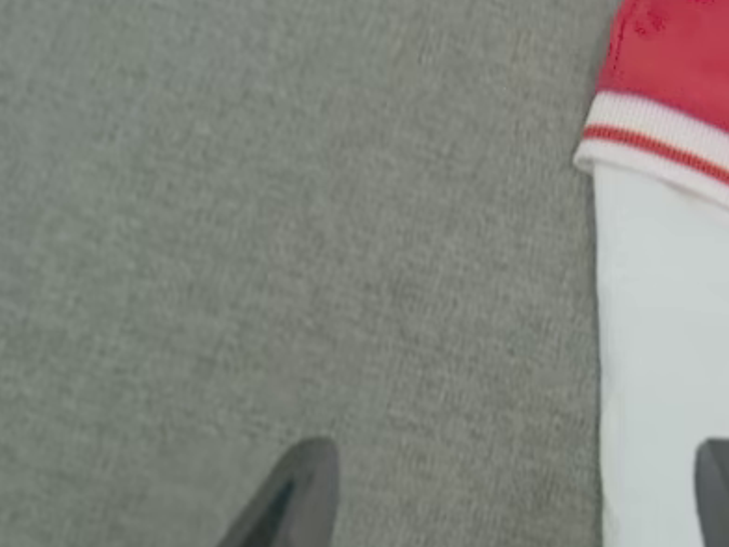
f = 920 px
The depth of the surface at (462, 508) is 150 millimetres.
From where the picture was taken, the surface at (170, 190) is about 171 millimetres away.
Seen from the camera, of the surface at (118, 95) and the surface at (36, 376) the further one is the surface at (118, 95).
